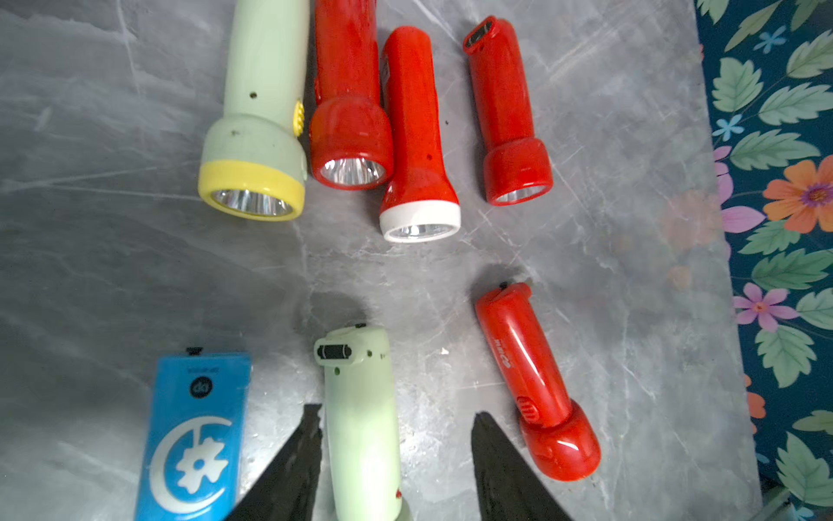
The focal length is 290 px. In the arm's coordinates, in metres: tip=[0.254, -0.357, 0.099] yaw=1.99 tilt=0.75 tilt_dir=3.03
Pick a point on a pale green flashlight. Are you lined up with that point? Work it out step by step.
Pale green flashlight: pixel (361, 407)
Going straight down, the gripper lands at: (357, 389)
Offset right in the image ≈ 0.002 m
Offset up in the image ≈ -0.008 m
Image right, in the arm's axes = (cos(yaw), sin(yaw)) = (cos(1.99), sin(1.99)) = (-0.407, 0.913)
Image up, in the arm's axes = (-sin(yaw), cos(yaw)) = (-0.913, -0.407)
Move = offset right · image right + offset up · image up = 0.002 · (-0.407, 0.913) + (-0.008) · (-0.913, -0.407) = (0.006, 0.005) m
Goal = tip + move = (0.254, -0.357) + (0.006, 0.005) = (0.260, -0.352) m
Length of the move = √(0.006² + 0.005²) = 0.008 m
Lined up (within 0.02 m)? 0.008 < 0.02, so yes
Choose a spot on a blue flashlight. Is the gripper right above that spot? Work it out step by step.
Blue flashlight: pixel (194, 429)
Going straight down, the gripper lands at: (357, 389)
Offset right in the image ≈ -0.065 m
Offset up in the image ≈ -0.008 m
Image right, in the arm's axes = (cos(yaw), sin(yaw)) = (cos(1.99), sin(1.99)) = (-0.407, 0.913)
Image up, in the arm's axes = (-sin(yaw), cos(yaw)) = (-0.913, -0.407)
Move = offset right · image right + offset up · image up = -0.065 · (-0.407, 0.913) + (-0.008) · (-0.913, -0.407) = (0.034, -0.056) m
Goal = tip + move = (0.254, -0.357) + (0.034, -0.056) = (0.288, -0.413) m
Length of the move = √(0.034² + (-0.056)²) = 0.066 m
Lined up (within 0.02 m)? 0.066 ≥ 0.02, so no
